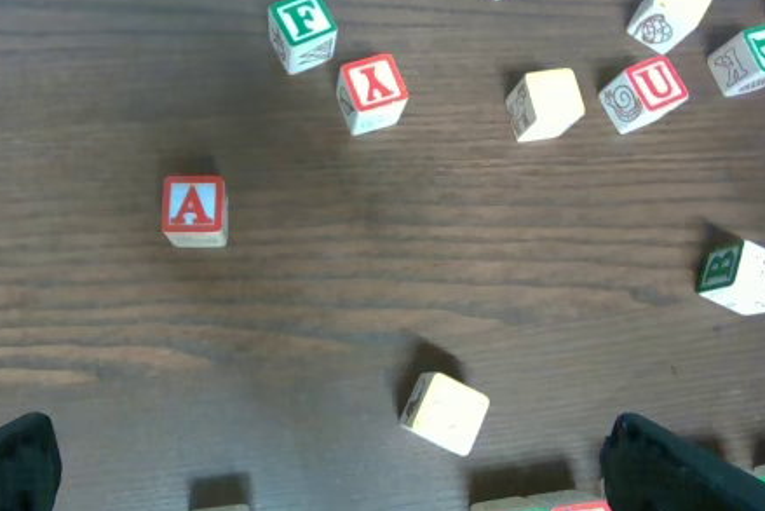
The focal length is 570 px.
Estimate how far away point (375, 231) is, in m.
0.323
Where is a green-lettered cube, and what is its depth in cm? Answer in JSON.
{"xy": [746, 272], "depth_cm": 30.3}
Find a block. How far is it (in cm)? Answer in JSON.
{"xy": [300, 20], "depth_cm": 31.7}
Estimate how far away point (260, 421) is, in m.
0.293
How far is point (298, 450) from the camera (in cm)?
29.1
